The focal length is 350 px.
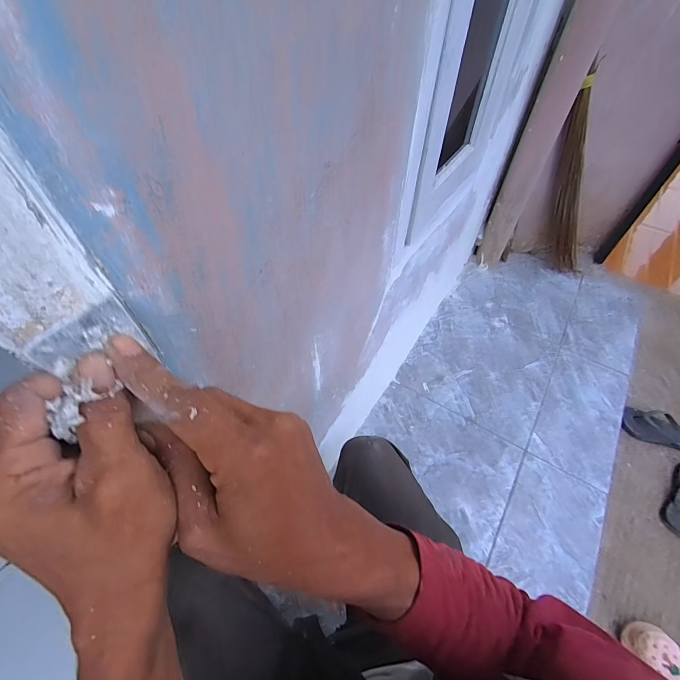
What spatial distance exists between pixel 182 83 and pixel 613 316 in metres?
1.45

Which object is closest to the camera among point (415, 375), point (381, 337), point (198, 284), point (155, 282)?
point (155, 282)

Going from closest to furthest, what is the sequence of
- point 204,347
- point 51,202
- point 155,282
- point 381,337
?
point 51,202 < point 155,282 < point 204,347 < point 381,337

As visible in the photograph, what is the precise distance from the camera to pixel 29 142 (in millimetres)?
135

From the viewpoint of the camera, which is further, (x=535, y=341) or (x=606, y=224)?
(x=606, y=224)

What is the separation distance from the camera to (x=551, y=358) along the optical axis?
3.560 ft

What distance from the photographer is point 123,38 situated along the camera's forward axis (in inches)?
5.72

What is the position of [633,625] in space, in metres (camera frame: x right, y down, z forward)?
(0.603, 0.586, 0.717)

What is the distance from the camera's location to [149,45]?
15.4 cm

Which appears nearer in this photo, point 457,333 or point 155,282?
point 155,282

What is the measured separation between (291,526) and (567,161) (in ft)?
4.17

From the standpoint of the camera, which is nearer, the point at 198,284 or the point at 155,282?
the point at 155,282

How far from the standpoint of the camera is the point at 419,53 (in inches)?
14.30

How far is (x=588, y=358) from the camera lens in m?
1.09

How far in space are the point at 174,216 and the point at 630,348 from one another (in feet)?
4.59

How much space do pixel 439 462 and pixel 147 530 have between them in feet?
2.73

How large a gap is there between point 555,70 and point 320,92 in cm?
95.0

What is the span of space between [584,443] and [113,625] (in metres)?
1.08

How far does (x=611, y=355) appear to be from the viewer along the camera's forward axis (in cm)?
110.8

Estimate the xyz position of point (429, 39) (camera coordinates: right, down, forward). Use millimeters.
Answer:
(94, -315, 371)

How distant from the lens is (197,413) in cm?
17.9

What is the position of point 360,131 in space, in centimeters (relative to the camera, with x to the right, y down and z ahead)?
(1.9, -19.6, 33.3)

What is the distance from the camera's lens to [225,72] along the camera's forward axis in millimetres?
189
